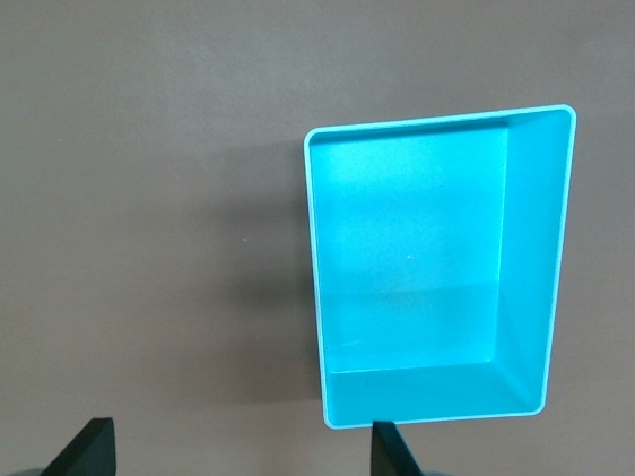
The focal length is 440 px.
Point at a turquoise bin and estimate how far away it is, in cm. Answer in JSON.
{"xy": [437, 214], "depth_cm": 51.0}
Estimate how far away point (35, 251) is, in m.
0.536
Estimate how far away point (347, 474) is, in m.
0.625
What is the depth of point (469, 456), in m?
0.612
